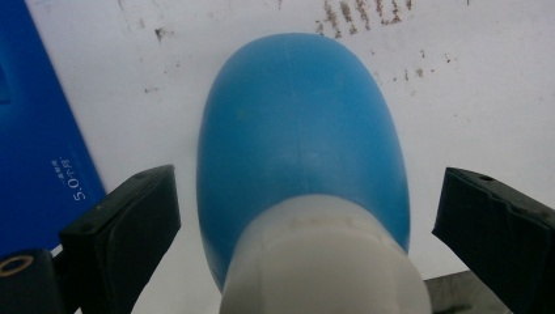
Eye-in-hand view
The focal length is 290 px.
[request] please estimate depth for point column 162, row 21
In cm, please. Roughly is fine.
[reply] 20 cm.
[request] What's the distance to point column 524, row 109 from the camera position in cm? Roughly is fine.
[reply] 22 cm.
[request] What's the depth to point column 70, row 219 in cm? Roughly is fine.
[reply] 19 cm.
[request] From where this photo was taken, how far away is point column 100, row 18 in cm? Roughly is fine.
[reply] 20 cm.
